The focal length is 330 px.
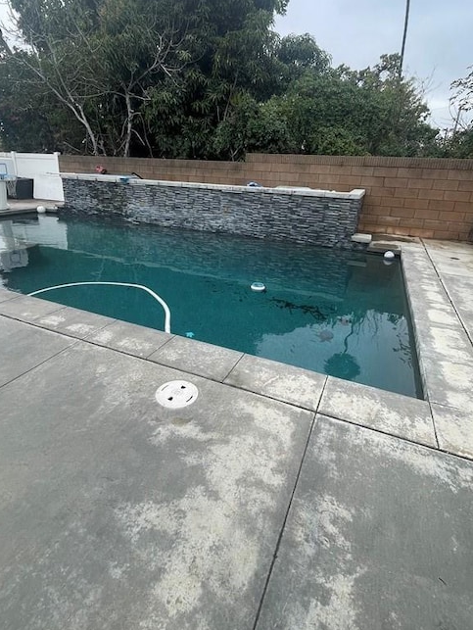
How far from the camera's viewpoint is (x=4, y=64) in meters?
9.43

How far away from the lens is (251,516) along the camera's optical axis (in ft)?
4.67

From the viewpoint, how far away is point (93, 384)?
210 centimetres

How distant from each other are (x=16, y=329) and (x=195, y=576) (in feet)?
7.68

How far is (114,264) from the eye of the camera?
556cm

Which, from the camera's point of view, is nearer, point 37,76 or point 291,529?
point 291,529

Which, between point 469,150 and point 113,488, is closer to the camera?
point 113,488

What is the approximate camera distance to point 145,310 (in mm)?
4012

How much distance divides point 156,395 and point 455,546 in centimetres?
151

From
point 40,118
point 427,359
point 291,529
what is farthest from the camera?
point 40,118

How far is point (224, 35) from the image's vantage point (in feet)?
26.6

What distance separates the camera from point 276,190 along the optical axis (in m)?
6.78

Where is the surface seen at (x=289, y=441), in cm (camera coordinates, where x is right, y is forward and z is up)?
(26, 177, -62)

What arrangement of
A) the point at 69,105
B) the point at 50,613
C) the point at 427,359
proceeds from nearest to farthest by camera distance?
the point at 50,613 → the point at 427,359 → the point at 69,105

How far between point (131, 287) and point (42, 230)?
4.25 meters

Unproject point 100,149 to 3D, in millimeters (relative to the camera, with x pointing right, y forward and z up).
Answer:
(-4830, 10831, 5879)

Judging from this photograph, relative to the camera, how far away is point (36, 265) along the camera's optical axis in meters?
5.28

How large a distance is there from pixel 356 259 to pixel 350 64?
365 inches

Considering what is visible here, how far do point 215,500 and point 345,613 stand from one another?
55 cm

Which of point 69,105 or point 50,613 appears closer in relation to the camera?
point 50,613

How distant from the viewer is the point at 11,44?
8723 millimetres

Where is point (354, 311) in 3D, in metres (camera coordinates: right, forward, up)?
(1.52, 4.35, 0.08)

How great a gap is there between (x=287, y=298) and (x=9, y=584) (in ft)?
12.8
